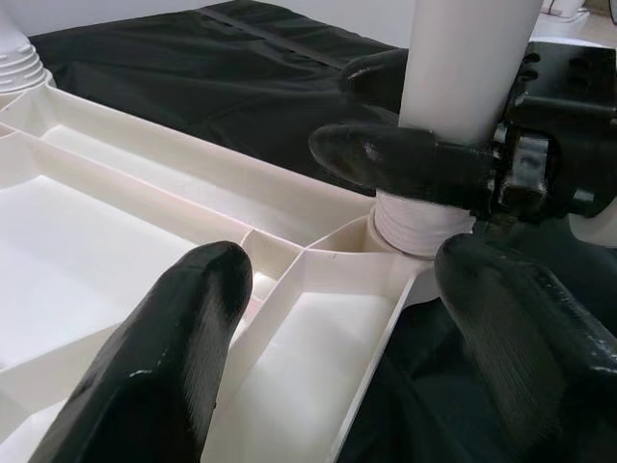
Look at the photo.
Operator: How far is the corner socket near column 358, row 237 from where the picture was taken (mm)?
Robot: 198 mm.
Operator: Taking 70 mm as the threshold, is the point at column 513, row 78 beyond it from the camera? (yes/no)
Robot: Yes.
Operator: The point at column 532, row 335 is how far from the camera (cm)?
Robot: 6.2 cm.
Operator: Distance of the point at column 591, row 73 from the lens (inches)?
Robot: 4.6 in.
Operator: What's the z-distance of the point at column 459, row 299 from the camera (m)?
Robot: 0.091 m.
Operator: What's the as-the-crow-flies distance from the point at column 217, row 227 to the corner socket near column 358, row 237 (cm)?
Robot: 7.2 cm.
